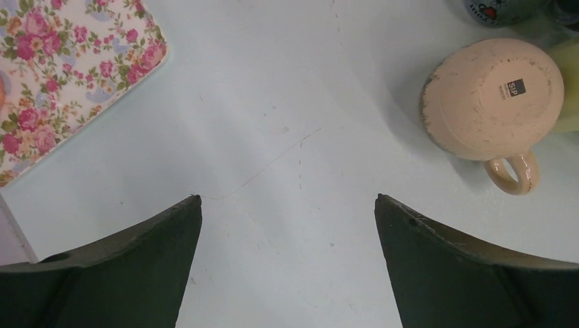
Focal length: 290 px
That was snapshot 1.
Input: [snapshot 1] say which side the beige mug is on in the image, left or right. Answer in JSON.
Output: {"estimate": "right"}
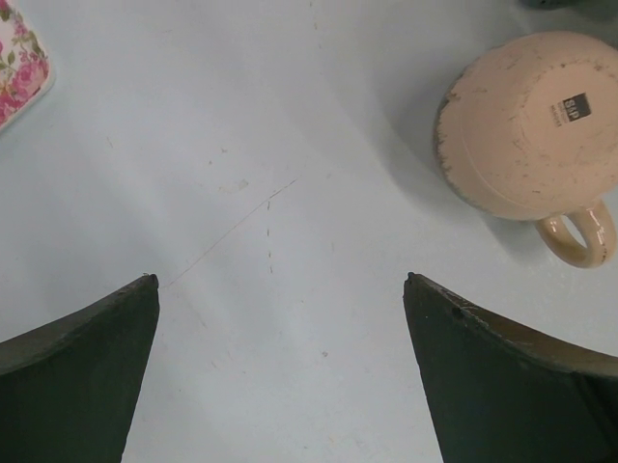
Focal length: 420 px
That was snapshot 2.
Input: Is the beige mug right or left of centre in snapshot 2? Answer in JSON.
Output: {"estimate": "right"}
